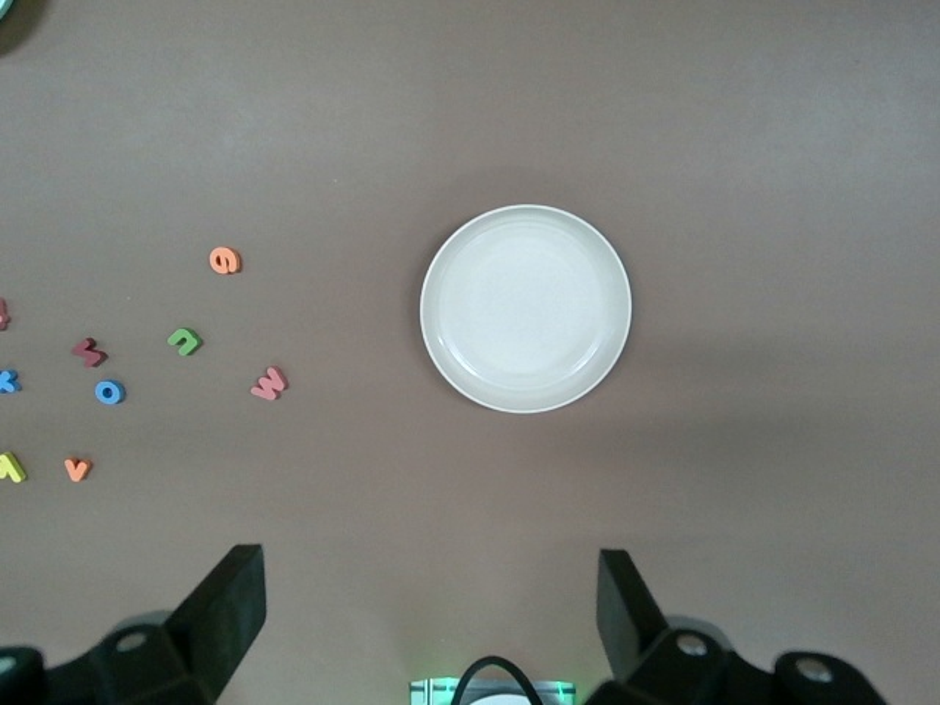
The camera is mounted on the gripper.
Question: Gripper needs to go left or right to reach the beige plate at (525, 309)?
Answer: From what I can see, right.

Question: How far ahead of your fingertips is the beige plate, counting only the way the gripper faces? In m, please.
Answer: 0.400 metres forward.

Question: Robot, how far up or down in your own frame do you need to shift to line up with the beige plate? In m, please.
Answer: Move 0.058 metres up.

